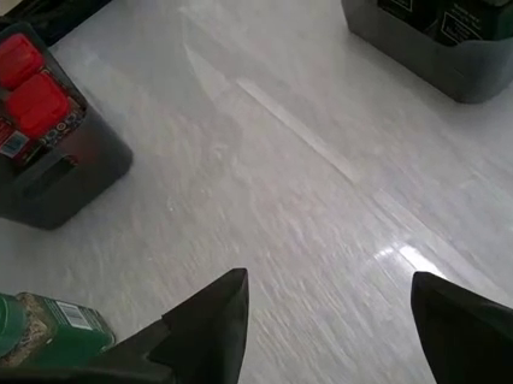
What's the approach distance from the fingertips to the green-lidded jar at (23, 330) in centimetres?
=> About 12.8 cm along the axis.
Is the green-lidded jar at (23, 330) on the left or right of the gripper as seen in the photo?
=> It's left for the green-lidded jar at (23, 330).
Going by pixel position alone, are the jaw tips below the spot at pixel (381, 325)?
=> No.
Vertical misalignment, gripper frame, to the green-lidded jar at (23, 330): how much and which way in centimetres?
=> Just 11.2 cm down.
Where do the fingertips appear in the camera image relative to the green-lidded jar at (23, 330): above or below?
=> The fingertips appear above the green-lidded jar at (23, 330) in the camera image.
